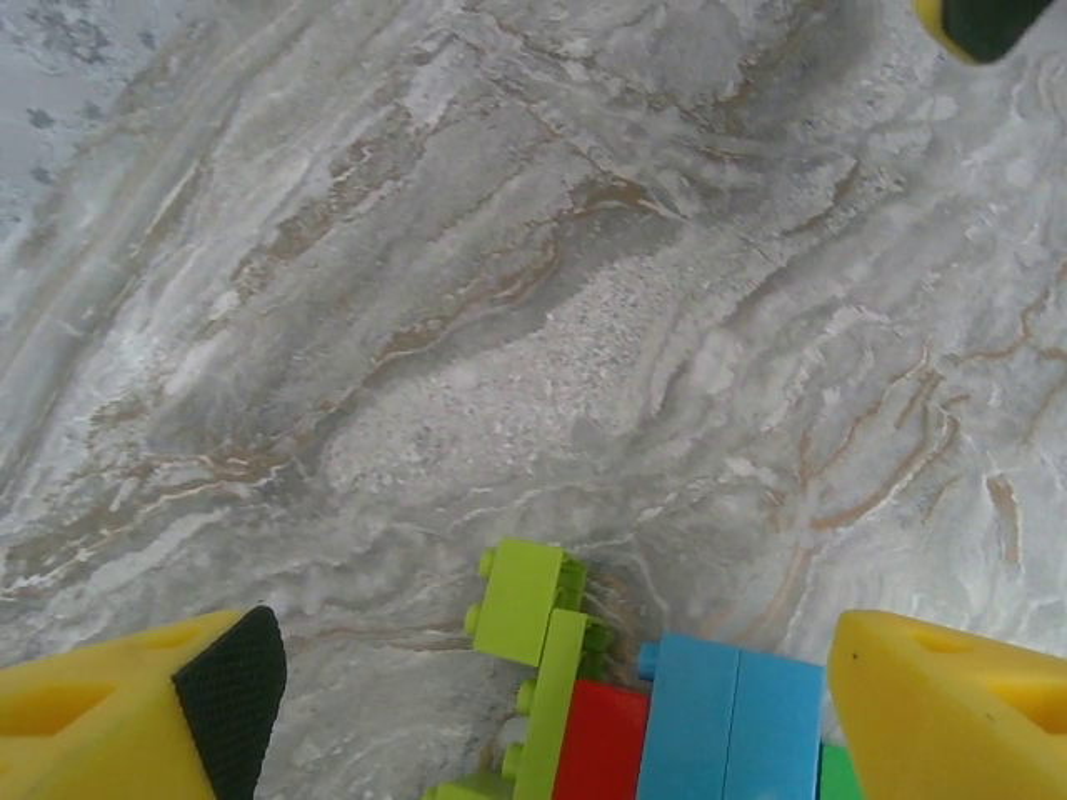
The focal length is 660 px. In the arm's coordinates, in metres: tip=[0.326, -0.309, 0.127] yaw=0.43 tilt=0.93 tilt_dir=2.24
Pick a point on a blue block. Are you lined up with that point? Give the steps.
Blue block: at (667, 725)
Where the gripper would land if it went straight down: (648, 674)
Error right in the picture ≈ 0.005 m
Error up in the picture ≈ -0.011 m
Picture right, in the arm's axes = (cos(yaw), sin(yaw)) = (cos(0.43), sin(0.43)) = (0.909, 0.417)
Picture up, in the arm's axes = (-sin(yaw), cos(yaw)) = (-0.417, 0.909)
Move = error right × picture right + error up × picture up = 0.005 × (0.909, 0.417) + (-0.011) × (-0.417, 0.909) = (0.009, -0.008) m
Target = tip + move = (0.326, -0.309) + (0.009, -0.008) = (0.335, -0.317) m
Length of the move = √(0.009² + (-0.008)²) = 0.012 m
Lined up (within 0.02 m)? 0.012 < 0.02, so yes
